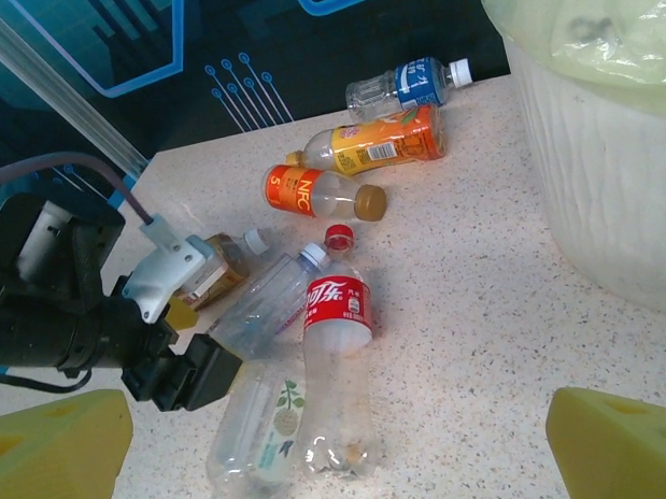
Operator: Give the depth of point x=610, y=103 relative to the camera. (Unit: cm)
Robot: 18.4 cm
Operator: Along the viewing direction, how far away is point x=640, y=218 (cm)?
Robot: 23.6 cm
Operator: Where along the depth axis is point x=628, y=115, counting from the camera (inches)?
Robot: 7.2 in
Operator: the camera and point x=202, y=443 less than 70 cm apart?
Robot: yes
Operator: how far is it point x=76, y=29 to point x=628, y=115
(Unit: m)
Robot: 0.805 m
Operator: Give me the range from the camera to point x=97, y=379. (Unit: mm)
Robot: 547 mm
